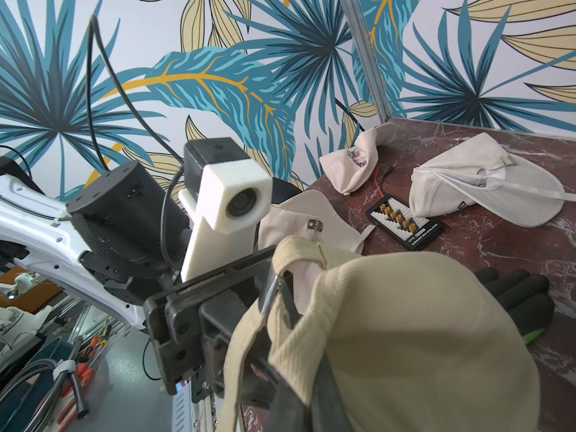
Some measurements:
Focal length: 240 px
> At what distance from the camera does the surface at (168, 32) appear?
The camera is 22.3 inches from the surface at (168, 32).
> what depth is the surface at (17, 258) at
The camera is 14.0 inches from the surface at (17, 258).
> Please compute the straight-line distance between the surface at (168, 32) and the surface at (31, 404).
About 35.2 inches apart.
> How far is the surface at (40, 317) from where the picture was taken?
Around 43.9 inches.
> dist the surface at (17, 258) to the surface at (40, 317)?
Around 42.5 inches, point to point.
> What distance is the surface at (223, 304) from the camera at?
Estimated at 5.8 inches.
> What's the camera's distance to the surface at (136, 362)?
That's 24.8 inches.
